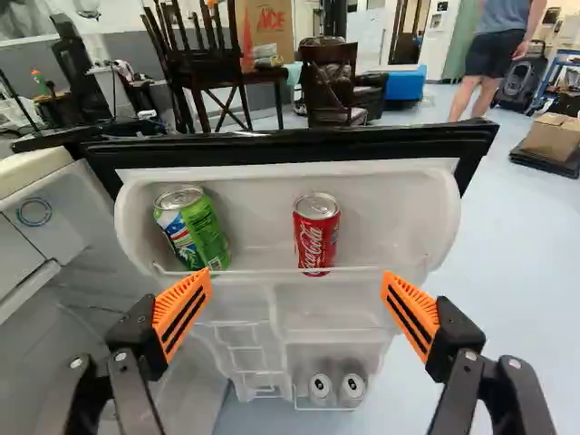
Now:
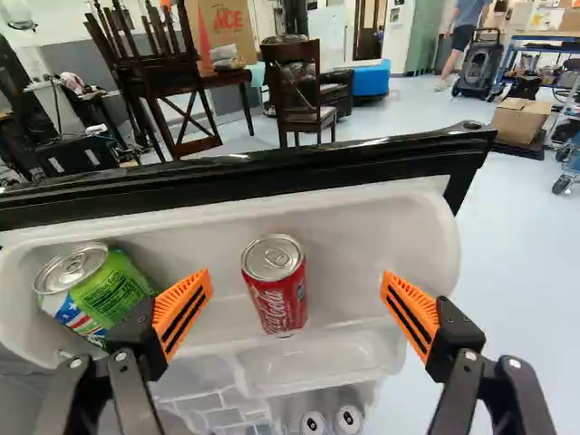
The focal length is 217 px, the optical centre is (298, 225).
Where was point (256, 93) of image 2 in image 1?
[288, 92]
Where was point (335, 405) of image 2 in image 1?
[341, 372]
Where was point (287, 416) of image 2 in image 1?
[297, 376]
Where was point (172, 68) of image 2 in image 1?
[217, 63]
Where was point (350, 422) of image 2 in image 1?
[353, 388]
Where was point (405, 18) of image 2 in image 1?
[446, 25]
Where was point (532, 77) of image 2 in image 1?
[576, 93]
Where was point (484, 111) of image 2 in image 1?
[521, 125]
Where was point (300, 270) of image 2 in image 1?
[336, 217]
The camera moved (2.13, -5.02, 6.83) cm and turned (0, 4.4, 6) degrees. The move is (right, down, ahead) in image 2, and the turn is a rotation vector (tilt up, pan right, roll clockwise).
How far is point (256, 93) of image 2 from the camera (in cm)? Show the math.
Same point in image 1: (288, 92)
Lens distortion: small
Corrected for the turn = (288, 92) rotated by (0, -4.4, -6) degrees = (257, 93)
Shift in x = 257 - 256 = 1 px, too small to triangulate
Estimated depth ~ 359.7 cm
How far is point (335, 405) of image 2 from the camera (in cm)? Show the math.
Same point in image 1: (341, 372)
Lens distortion: small
Corrected for the turn = (341, 372) rotated by (0, -4.4, -6) degrees = (339, 365)
Shift in y = 365 - 405 = -40 px
Pixels from centre = 365 - 225 = 140 px
Depth = (focal length * move down - pixels from centre * move ahead) / shift = (217 * (-5.02) - 140 * 6.83) / (-40) = (-1089.34 - 956.2) / (-40) = -2045.54 / (-40) = 51.1 cm
